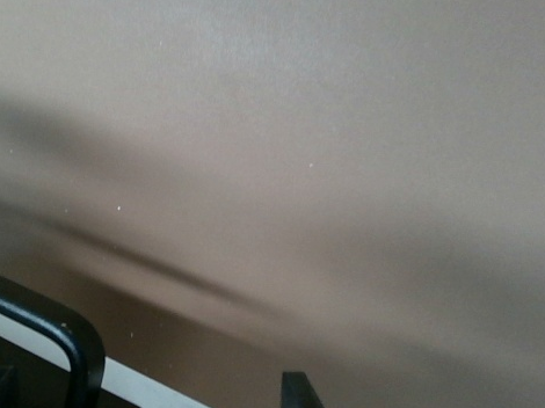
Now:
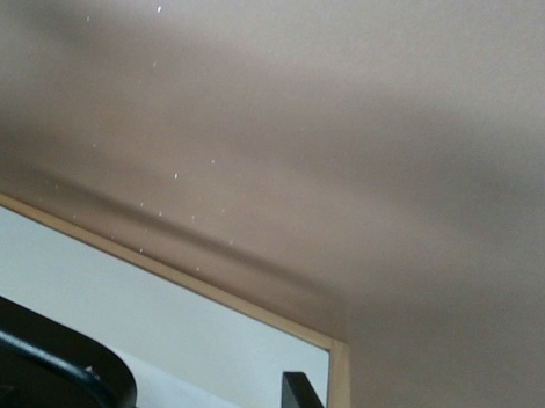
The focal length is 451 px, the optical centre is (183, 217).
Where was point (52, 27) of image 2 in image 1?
[40, 213]
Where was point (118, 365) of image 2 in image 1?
on the gripper
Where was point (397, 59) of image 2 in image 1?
[296, 255]
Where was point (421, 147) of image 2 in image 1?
[322, 323]
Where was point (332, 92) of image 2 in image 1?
[250, 276]
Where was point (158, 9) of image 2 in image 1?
[119, 207]
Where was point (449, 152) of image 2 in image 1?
[344, 328]
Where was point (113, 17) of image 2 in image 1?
[86, 210]
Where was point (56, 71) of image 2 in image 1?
[41, 245]
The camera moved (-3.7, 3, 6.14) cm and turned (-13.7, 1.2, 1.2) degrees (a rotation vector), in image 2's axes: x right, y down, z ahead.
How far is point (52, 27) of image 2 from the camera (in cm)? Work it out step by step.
Same point in image 1: (40, 213)
Lens distortion: small
Without the rotation = (40, 213) rotated by (13.7, -1.2, -1.2) degrees = (24, 106)
Disparity in y = 106 − 27 = 79 px
Pixels from centre = 106 − 217 = -111 px
Depth = (focal length × move down − pixels from centre × move ahead) ÷ disparity = (451 × 3 − (-111) × 6.14) ÷ 79 = (1353 − (-681.54)) ÷ 79 = 2034.54 ÷ 79 = 25.8 cm
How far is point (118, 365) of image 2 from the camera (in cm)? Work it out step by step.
Same point in image 1: it moves with the camera, so can't triangulate
Estimated depth ≈ 13.8 cm
